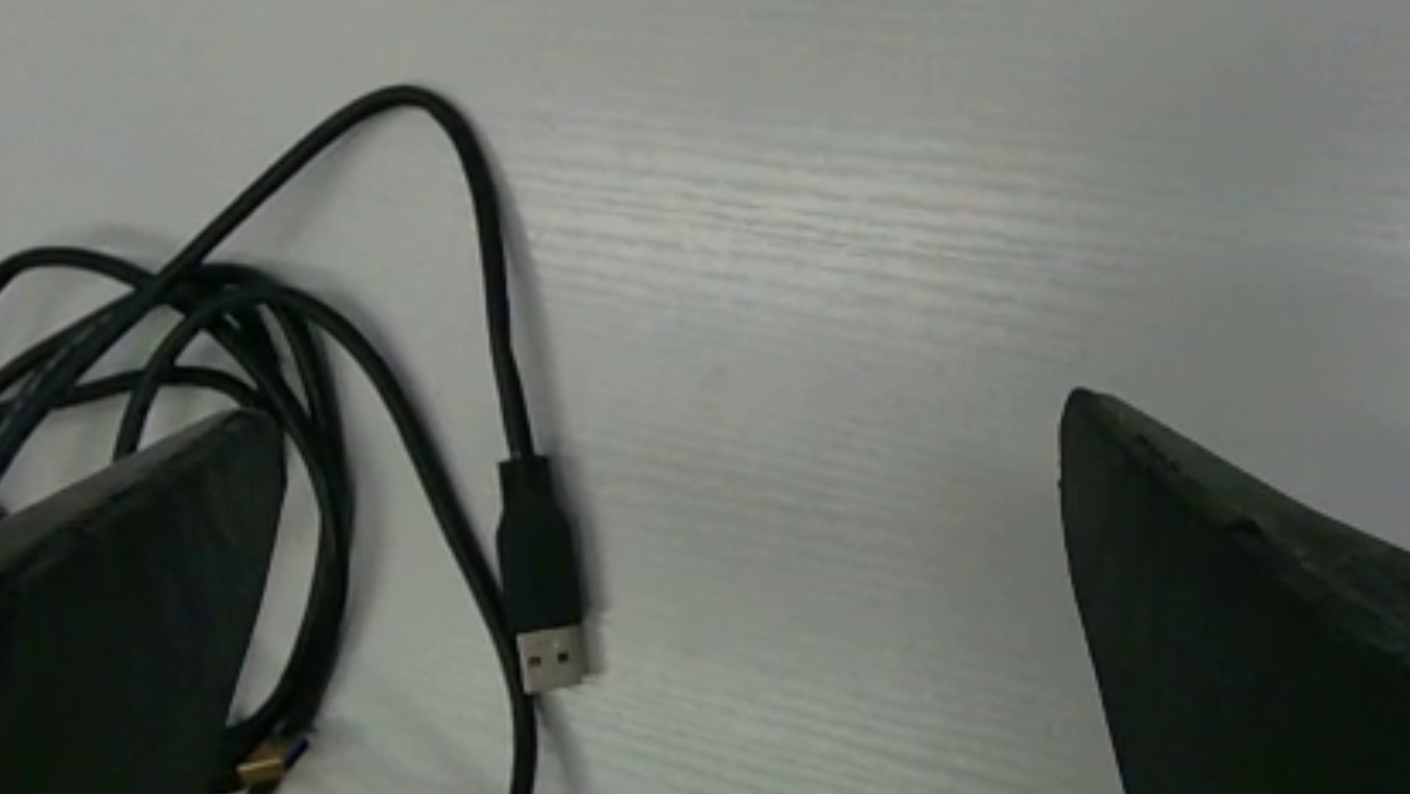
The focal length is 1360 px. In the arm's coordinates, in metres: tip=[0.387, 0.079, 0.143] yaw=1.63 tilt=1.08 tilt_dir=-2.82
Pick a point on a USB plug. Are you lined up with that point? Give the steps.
USB plug: pixel (542, 569)
Where the gripper would land if it went straight down: (963, 436)
Gap right in the picture ≈ -0.088 m
Gap up in the picture ≈ -0.026 m
Picture right, in the arm's axes = (cos(yaw), sin(yaw)) = (cos(1.63), sin(1.63)) = (-0.059, 0.998)
Picture up, in the arm's axes = (-sin(yaw), cos(yaw)) = (-0.998, -0.059)
Move = gap right × picture right + gap up × picture up = -0.088 × (-0.059, 0.998) + (-0.026) × (-0.998, -0.059) = (0.031, -0.086) m
Goal = tip + move = (0.387, 0.079) + (0.031, -0.086) = (0.418, -0.007) m
Distance to move = √(0.031² + (-0.086)²) = 0.091 m
Lined up (within 0.02 m)? 0.091 ≥ 0.02, so no
